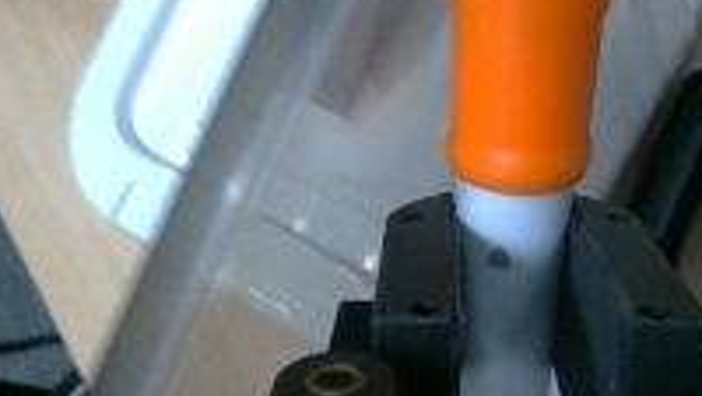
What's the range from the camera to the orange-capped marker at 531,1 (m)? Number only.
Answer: 0.082
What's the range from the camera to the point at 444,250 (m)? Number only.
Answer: 0.089
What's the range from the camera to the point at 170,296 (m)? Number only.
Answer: 0.237
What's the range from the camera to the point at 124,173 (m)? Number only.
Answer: 0.250
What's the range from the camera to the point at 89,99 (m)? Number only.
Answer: 0.263
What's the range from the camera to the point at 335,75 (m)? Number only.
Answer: 0.224
